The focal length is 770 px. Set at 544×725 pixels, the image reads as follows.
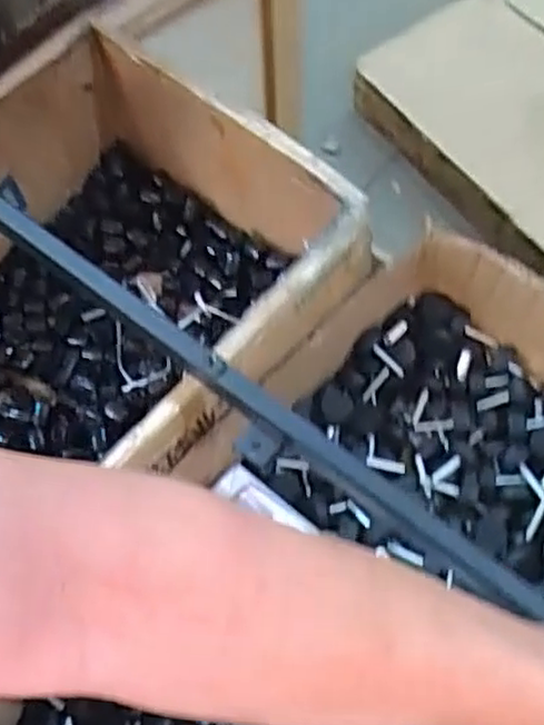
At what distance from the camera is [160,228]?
83.3 cm

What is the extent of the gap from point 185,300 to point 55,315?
133 mm

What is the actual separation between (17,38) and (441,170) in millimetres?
1038

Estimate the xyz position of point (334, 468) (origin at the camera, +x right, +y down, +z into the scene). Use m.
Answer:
(0.041, 0.070, 0.502)

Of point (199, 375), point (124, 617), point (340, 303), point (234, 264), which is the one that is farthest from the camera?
point (234, 264)

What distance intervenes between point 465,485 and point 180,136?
431 millimetres

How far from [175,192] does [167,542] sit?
1.970ft

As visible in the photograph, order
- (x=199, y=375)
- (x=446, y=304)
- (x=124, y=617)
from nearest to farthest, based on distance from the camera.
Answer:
(x=124, y=617)
(x=199, y=375)
(x=446, y=304)

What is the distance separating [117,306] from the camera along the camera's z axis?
56.2 centimetres

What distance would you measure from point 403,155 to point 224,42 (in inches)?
25.11

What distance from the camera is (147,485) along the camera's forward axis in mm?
313

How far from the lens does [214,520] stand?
1.018ft

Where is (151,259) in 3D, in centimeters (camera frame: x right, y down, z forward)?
(-12.3, -10.3, 82.0)

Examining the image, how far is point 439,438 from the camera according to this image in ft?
2.356

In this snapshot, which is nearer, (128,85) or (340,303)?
(340,303)

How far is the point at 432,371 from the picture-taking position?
724 mm

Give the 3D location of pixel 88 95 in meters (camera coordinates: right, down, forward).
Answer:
(-0.184, -0.264, 0.822)

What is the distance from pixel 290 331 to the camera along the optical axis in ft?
2.068

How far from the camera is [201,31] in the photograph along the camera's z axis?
4.433ft

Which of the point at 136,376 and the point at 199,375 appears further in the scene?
the point at 136,376

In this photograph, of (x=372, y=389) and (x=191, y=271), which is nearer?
(x=372, y=389)

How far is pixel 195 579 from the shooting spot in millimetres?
295
